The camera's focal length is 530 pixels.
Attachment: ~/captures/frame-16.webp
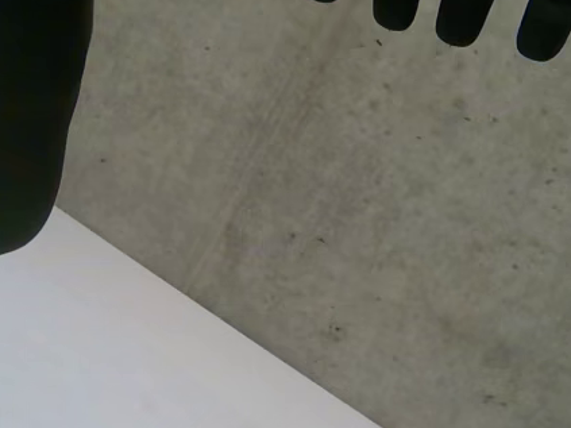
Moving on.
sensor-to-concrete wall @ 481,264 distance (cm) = 63.9
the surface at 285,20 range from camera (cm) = 70.5
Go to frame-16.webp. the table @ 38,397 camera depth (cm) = 42.0
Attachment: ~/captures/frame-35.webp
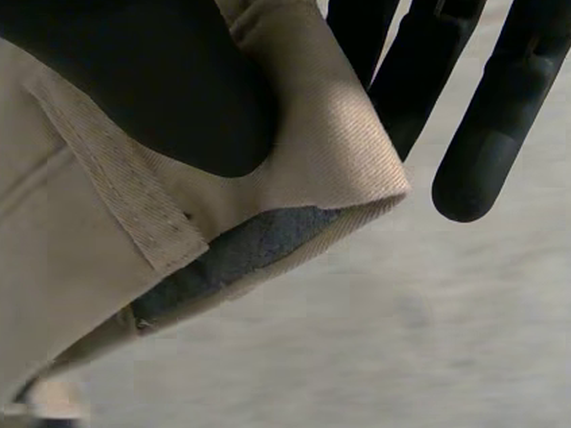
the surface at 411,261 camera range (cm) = 58.0
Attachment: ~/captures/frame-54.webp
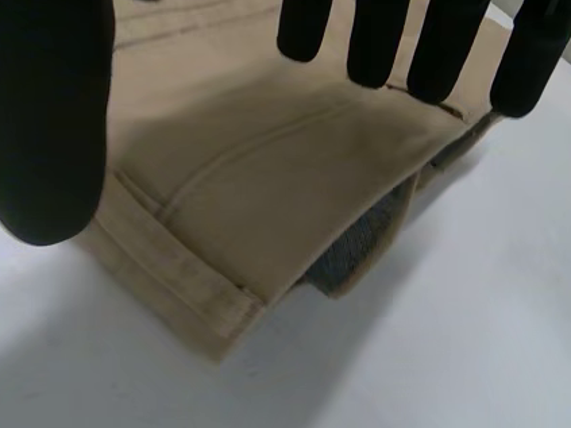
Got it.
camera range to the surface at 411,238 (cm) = 23.2
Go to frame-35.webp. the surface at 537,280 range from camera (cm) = 58.7
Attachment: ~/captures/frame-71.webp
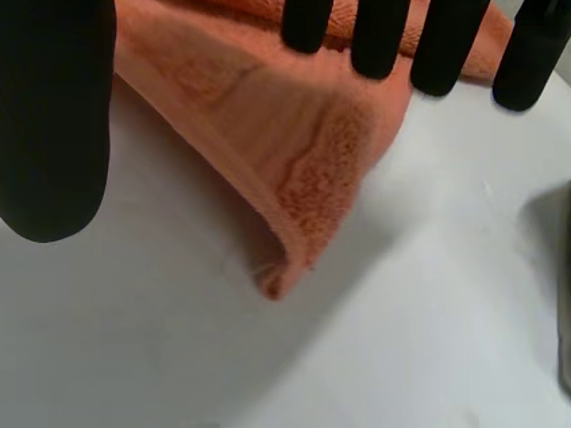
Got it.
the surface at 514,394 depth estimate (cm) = 19.3
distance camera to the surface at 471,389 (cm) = 18.3
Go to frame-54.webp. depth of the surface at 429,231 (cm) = 24.2
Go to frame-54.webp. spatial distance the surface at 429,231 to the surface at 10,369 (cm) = 17.5
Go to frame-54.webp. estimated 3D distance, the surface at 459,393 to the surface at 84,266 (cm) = 13.3
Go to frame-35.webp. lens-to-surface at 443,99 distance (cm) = 62.7
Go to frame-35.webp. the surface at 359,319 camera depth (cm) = 56.1
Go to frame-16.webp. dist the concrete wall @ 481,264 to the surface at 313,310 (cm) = 22.0
